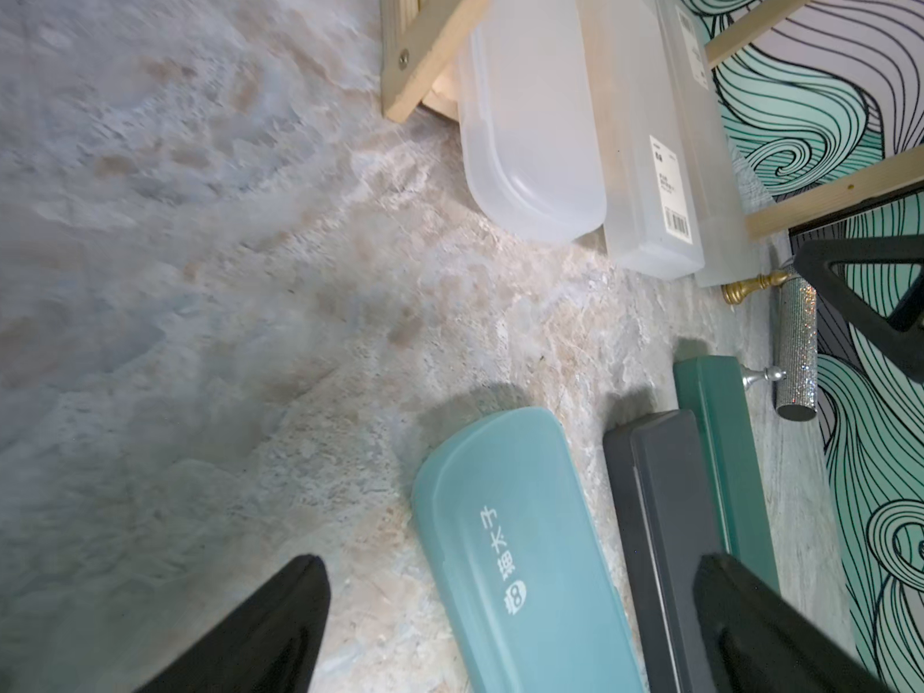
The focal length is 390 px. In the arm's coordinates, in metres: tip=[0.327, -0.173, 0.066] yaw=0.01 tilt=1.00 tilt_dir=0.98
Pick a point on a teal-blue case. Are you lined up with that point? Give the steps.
Teal-blue case: pixel (498, 499)
Spot straight below the gripper: (401, 544)
Offset right in the picture ≈ 0.029 m
Offset up in the picture ≈ 0.014 m
Picture right, in the arm's axes = (cos(yaw), sin(yaw)) = (cos(0.01), sin(0.01)) = (1.000, 0.010)
Picture up, in the arm's axes = (-sin(yaw), cos(yaw)) = (-0.010, 1.000)
Move = offset right × picture right + offset up × picture up = 0.029 × (1.000, 0.010) + 0.014 × (-0.010, 1.000) = (0.029, 0.014) m
Target = tip + move = (0.327, -0.173) + (0.029, 0.014) = (0.356, -0.159) m
Distance to move = √(0.029² + 0.014²) = 0.032 m
Lined up (within 0.02 m)? 0.032 ≥ 0.02, so no
